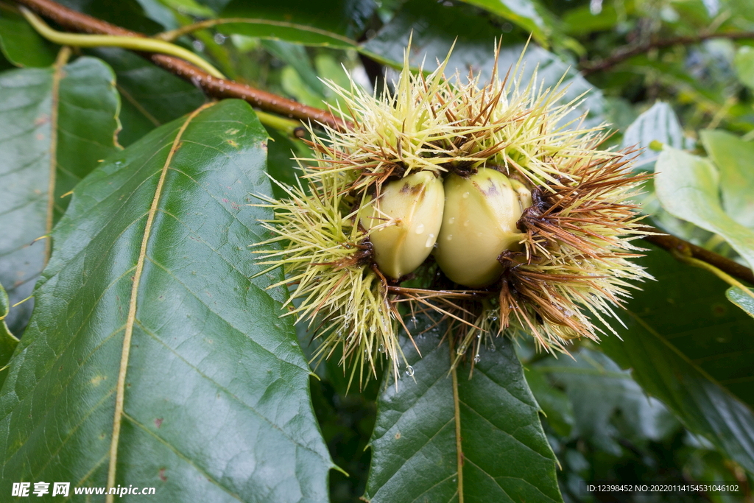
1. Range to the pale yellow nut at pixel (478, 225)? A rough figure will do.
10 cm
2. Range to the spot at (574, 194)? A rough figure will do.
10 cm
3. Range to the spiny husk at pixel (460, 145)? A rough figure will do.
11 cm
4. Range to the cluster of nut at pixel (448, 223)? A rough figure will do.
10 cm
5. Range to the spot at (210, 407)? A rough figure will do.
9 cm
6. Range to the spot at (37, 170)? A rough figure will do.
13 cm
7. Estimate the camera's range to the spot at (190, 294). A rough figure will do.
10 cm
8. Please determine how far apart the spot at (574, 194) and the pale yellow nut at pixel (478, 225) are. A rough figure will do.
2 cm
